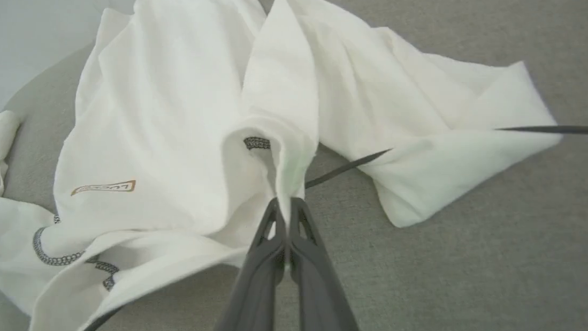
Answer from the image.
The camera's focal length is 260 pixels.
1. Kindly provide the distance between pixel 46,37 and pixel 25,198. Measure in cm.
Around 52.3 cm.
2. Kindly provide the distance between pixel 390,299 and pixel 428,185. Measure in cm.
Around 6.6 cm.
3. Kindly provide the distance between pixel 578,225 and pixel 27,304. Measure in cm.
Around 40.5 cm.
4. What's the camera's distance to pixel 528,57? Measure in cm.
That's 16.7 cm.
